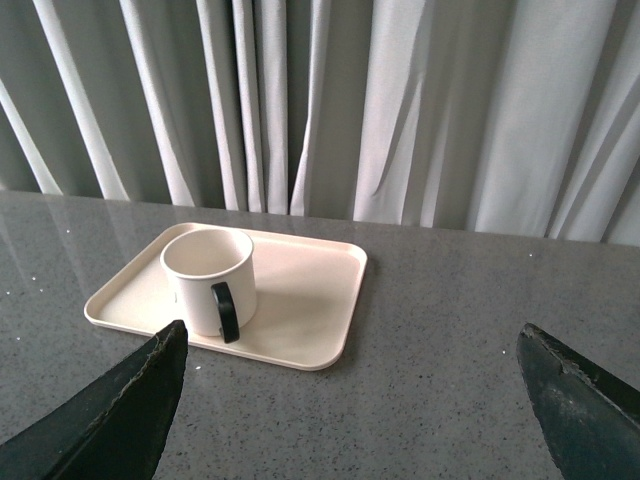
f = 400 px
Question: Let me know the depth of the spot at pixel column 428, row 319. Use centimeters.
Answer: 45.0 centimeters from the camera.

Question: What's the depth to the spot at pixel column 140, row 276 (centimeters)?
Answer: Maybe 52.0 centimeters.

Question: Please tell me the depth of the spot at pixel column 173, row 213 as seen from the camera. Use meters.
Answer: Looks like 0.675 meters.

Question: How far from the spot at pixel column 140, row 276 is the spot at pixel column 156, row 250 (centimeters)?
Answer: Straight line: 5.8 centimeters.

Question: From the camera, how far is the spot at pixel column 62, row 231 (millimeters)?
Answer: 623 millimeters from the camera.

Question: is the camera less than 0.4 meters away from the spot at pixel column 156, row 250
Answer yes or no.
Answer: No.

